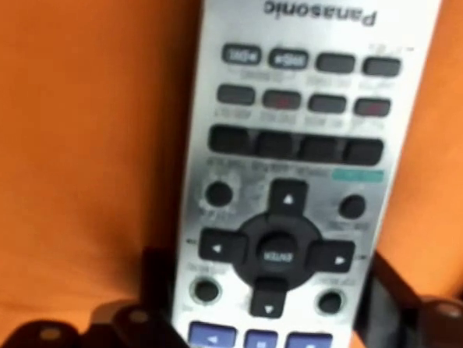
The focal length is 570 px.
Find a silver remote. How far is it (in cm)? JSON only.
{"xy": [298, 164], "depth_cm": 13.1}
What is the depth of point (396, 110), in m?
0.13
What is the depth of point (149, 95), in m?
0.15
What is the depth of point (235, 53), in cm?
12.4
